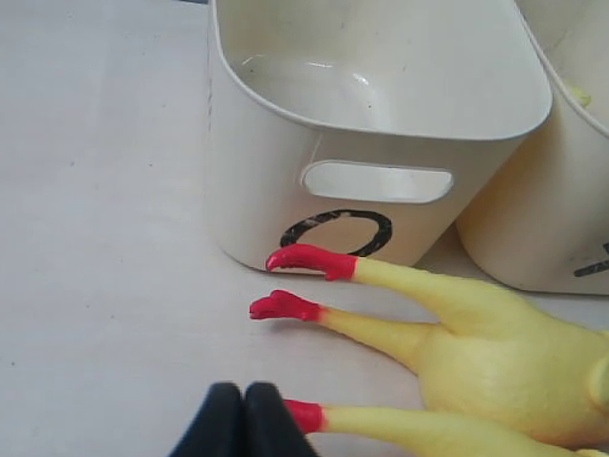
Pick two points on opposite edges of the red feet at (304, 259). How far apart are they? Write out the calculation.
True size: about 4.4 cm
Endpoints: (272, 254), (353, 268)
Apparent size = sqrt((353 - 272)^2 + (268 - 254)^2) = 82 px
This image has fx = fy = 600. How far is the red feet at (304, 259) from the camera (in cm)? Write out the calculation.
Distance from the camera = focal length * true size / apparent size = 600 * 4.4 / 82 = 32.2 cm
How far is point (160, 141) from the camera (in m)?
0.45
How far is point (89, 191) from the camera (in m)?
0.41
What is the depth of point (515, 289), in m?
0.42
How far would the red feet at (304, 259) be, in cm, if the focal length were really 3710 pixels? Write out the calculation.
Distance from the camera = focal length * true size / apparent size = 3710 * 4.4 / 82 = 199.1 cm
